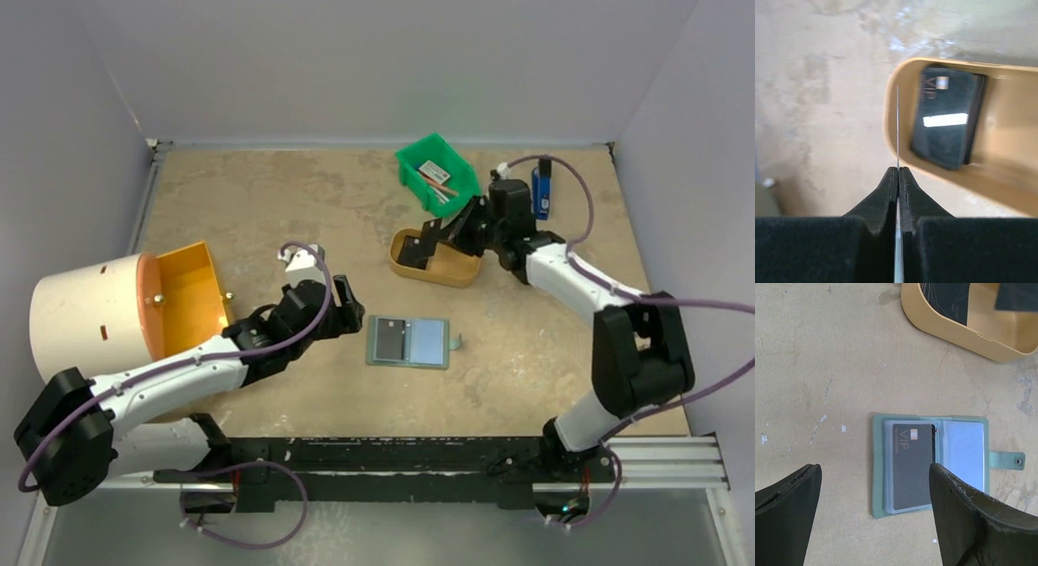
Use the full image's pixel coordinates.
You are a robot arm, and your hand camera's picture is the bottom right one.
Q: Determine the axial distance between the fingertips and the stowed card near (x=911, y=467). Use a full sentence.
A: The stowed card near (x=911, y=467) lies ahead of the gripper tips, along the gripper axis, by 64 mm.
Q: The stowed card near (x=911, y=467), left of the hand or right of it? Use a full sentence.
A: To line up with the stowed card near (x=911, y=467), the gripper must shift right.
